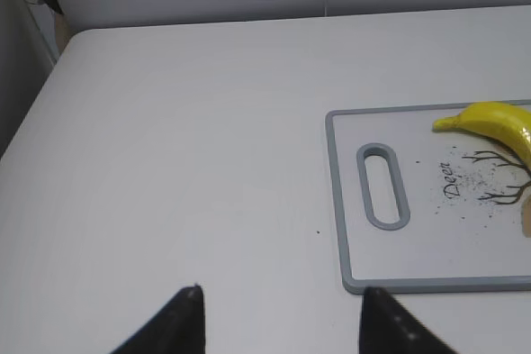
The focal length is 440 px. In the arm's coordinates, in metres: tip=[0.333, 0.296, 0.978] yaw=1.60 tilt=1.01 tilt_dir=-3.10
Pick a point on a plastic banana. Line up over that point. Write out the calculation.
Plastic banana: at (502, 122)
Where the gripper would land: below the image
Error right in the image ~ 0.217 m
Error up in the image ~ 0.288 m
Image right, in the arm's axes = (cos(yaw), sin(yaw)) = (cos(1.60), sin(1.60)) = (-0.029, 1.000)
Image up, in the arm's axes = (-sin(yaw), cos(yaw)) = (-1.000, -0.029)
Move = error right * image right + error up * image up = 0.217 * (-0.029, 1.000) + 0.288 * (-1.000, -0.029) = (-0.294, 0.209) m
New position = tip + move = (0.333, 0.296) + (-0.294, 0.209) = (0.039, 0.505) m
Length of the move = sqrt((-0.294)**2 + 0.209**2) = 0.361 m
Lined up before the move (within 0.02 m)? 0.361 >= 0.02, so no
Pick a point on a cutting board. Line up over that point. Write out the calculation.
Cutting board: at (453, 218)
Where the gripper would land: below the image
Error right in the image ~ 0.155 m
Error up in the image ~ 0.191 m
Image right, in the arm's axes = (cos(yaw), sin(yaw)) = (cos(1.60), sin(1.60)) = (-0.029, 1.000)
Image up, in the arm's axes = (-sin(yaw), cos(yaw)) = (-1.000, -0.029)
Move = error right * image right + error up * image up = 0.155 * (-0.029, 1.000) + 0.191 * (-1.000, -0.029) = (-0.195, 0.149) m
New position = tip + move = (0.333, 0.296) + (-0.195, 0.149) = (0.138, 0.445) m
Length of the move = sqrt((-0.195)**2 + 0.149**2) = 0.245 m
Lined up before the move (within 0.02 m)? 0.245 >= 0.02, so no
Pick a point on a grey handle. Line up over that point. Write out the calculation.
Grey handle: at (374, 149)
Where the gripper would land: below the image
Error right in the image ~ 0.096 m
Error up in the image ~ 0.285 m
Image right, in the arm's axes = (cos(yaw), sin(yaw)) = (cos(1.60), sin(1.60)) = (-0.029, 1.000)
Image up, in the arm's axes = (-sin(yaw), cos(yaw)) = (-1.000, -0.029)
Move = error right * image right + error up * image up = 0.096 * (-0.029, 1.000) + 0.285 * (-1.000, -0.029) = (-0.288, 0.088) m
New position = tip + move = (0.333, 0.296) + (-0.288, 0.088) = (0.045, 0.384) m
Length of the move = sqrt((-0.288)**2 + 0.088**2) = 0.301 m
Lined up before the move (within 0.02 m)? 0.301 >= 0.02, so no
